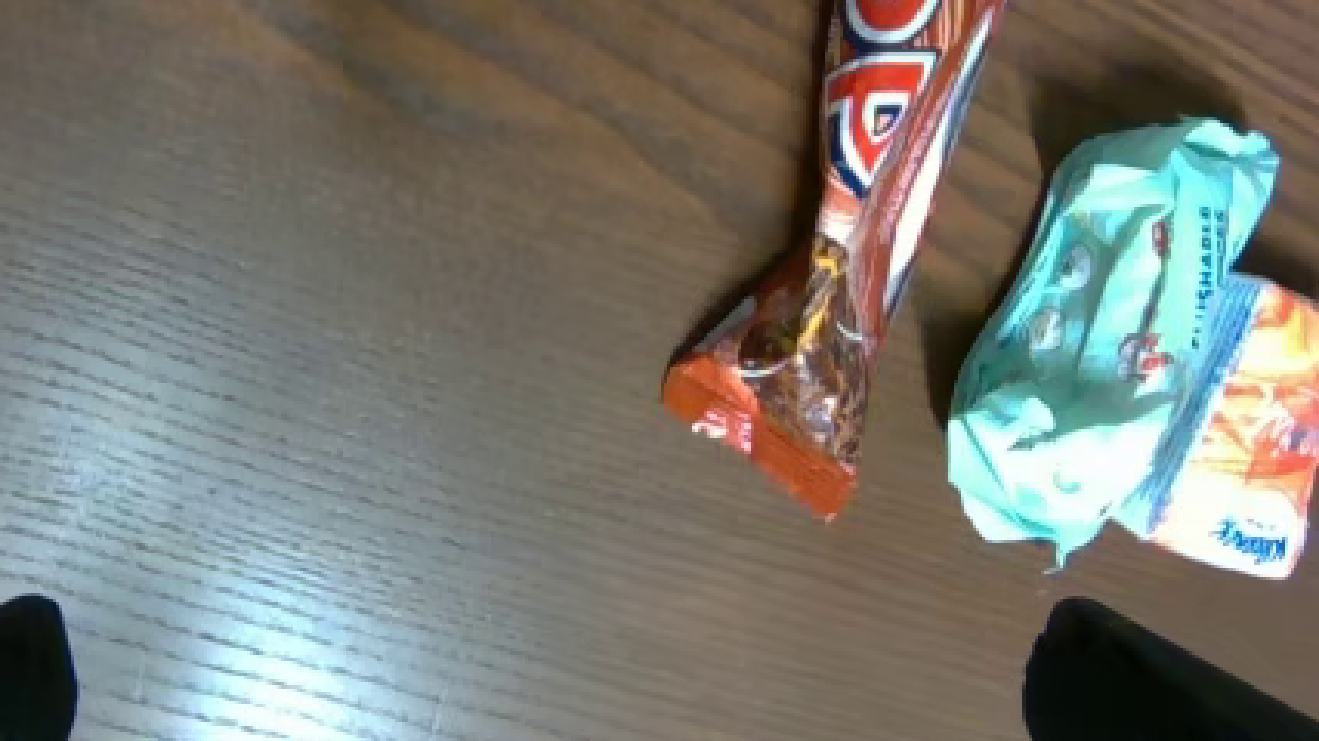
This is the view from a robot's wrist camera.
The teal packet at column 1079, row 368 — real length? No need to be exact. Answer: 11 cm
